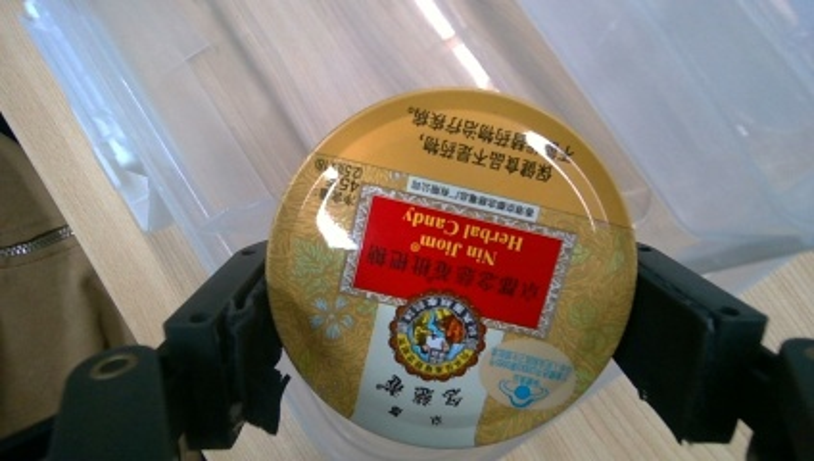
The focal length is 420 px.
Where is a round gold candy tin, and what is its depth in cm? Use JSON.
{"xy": [452, 266], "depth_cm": 7.4}
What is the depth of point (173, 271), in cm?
22.0
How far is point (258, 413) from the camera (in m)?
0.074
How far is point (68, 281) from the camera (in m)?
0.247
